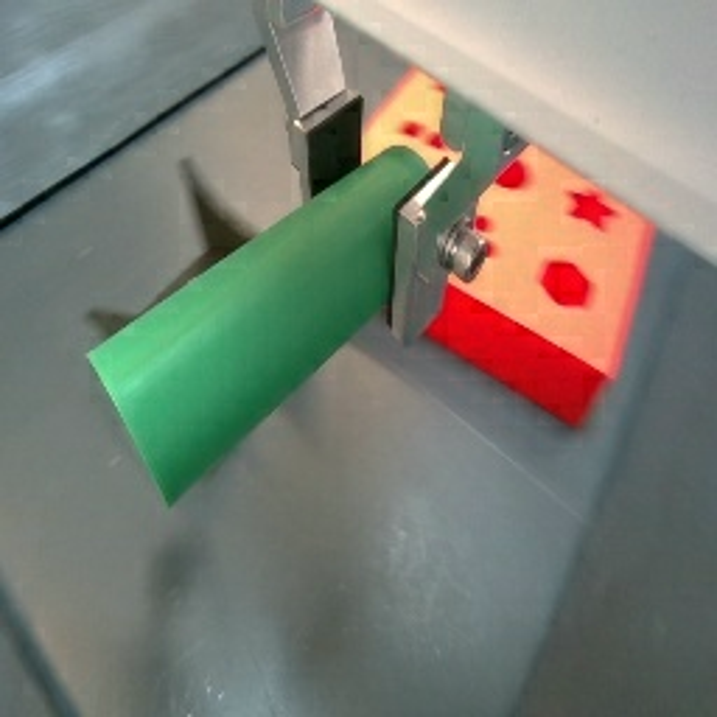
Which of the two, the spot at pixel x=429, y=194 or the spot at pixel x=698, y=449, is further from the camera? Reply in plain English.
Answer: The spot at pixel x=698, y=449 lies farther out.
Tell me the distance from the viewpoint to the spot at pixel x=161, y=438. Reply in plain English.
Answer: The camera is 10.7 cm from the spot at pixel x=161, y=438.
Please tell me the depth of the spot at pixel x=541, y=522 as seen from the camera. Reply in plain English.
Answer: About 27.3 cm from the camera.
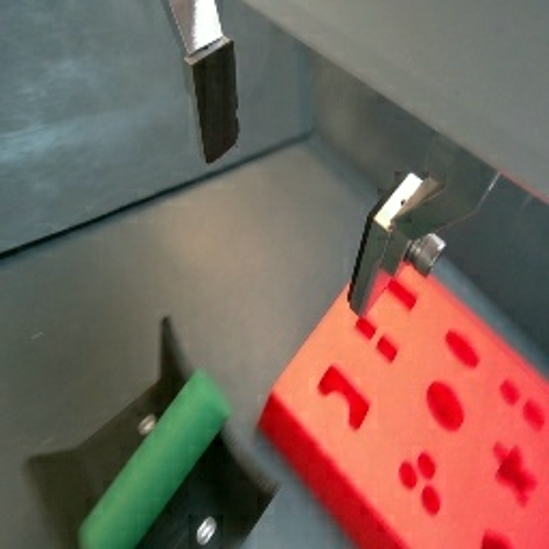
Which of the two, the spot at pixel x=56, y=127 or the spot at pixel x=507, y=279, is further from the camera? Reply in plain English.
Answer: The spot at pixel x=507, y=279 lies farther out.
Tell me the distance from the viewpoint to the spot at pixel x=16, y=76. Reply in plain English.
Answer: The camera is 32.2 cm from the spot at pixel x=16, y=76.
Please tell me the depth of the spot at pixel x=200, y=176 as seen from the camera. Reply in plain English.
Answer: About 45.2 cm from the camera.
